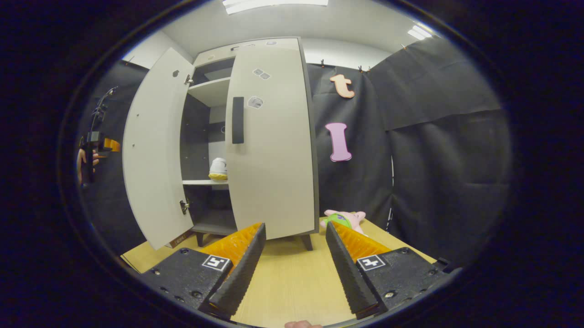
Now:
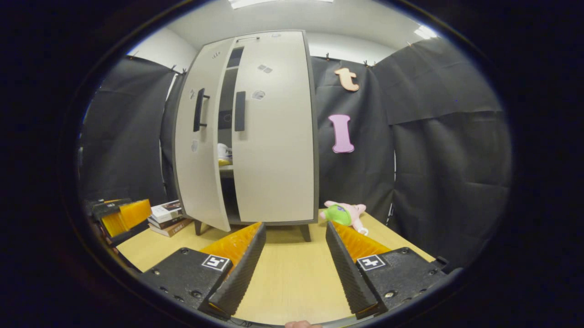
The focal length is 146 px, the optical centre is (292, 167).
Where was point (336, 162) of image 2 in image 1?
[335, 170]
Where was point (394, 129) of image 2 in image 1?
[391, 134]
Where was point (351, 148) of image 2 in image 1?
[349, 156]
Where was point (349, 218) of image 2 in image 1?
[350, 225]
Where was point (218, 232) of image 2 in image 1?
hidden
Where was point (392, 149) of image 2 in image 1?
[389, 155]
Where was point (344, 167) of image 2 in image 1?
[342, 174]
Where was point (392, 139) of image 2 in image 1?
[388, 144]
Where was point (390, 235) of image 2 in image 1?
[391, 240]
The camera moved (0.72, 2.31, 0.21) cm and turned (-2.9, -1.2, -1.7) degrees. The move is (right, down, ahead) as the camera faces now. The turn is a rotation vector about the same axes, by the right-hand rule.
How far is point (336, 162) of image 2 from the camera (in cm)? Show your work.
Match in image 1: (335, 170)
Lens distortion: small
Corrected for the turn = (335, 170) rotated by (2.9, 1.2, 1.7) degrees = (338, 164)
Shift in x = 338 - 336 = 2 px, too small to triangulate
Depth by eye: about 97.1 cm
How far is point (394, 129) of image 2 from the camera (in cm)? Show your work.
Match in image 1: (391, 134)
Lens distortion: too large to triangulate
Depth by eye: about 87.9 cm
